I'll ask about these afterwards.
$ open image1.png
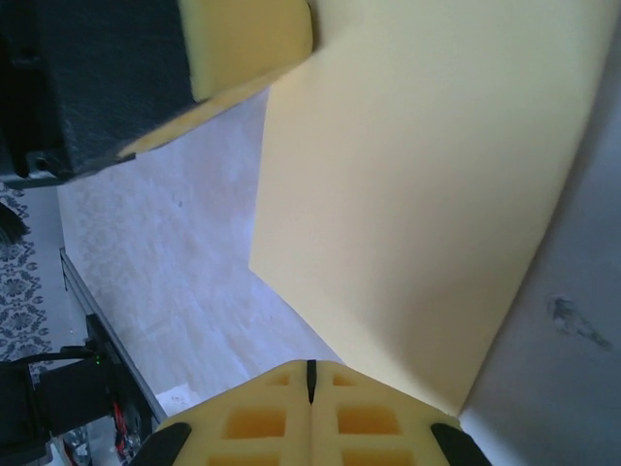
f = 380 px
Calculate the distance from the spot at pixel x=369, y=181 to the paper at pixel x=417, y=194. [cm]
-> 1.5 cm
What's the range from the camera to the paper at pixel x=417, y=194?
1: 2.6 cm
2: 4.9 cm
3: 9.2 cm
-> 3
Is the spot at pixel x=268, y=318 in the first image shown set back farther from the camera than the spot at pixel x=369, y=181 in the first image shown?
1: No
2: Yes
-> 2
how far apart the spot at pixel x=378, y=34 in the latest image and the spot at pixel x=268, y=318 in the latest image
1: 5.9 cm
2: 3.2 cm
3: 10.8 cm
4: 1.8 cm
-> 3
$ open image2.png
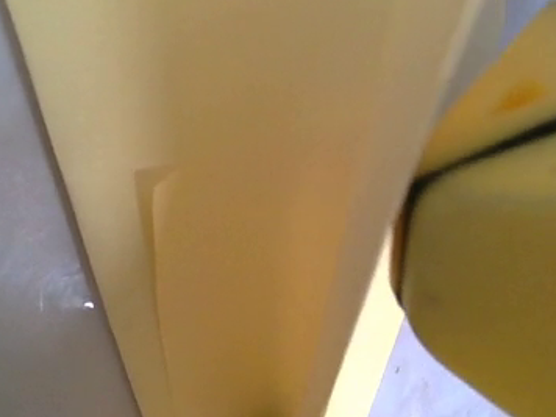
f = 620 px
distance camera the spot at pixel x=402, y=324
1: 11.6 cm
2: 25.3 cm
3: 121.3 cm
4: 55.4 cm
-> 1
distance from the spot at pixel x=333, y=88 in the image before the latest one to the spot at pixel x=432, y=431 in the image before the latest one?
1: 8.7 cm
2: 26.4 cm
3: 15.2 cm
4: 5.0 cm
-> 1
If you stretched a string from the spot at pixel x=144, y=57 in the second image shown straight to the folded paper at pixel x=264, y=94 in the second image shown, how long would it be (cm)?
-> 1.9 cm
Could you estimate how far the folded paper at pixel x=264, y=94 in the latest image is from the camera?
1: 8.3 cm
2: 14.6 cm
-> 1
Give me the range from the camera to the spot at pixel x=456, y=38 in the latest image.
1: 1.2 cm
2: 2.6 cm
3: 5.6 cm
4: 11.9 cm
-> 4
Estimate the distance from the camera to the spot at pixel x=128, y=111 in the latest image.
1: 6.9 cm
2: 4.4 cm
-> 1
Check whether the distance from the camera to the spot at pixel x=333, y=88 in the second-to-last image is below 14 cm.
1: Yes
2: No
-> 1
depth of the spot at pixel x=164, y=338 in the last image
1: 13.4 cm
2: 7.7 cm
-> 2
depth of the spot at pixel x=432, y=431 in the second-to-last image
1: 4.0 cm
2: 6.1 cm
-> 2
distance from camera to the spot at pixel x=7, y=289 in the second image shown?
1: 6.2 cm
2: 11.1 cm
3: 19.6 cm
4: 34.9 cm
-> 1
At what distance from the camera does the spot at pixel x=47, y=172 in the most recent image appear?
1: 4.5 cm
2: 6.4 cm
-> 2
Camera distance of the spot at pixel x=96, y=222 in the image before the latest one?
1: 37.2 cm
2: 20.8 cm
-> 1
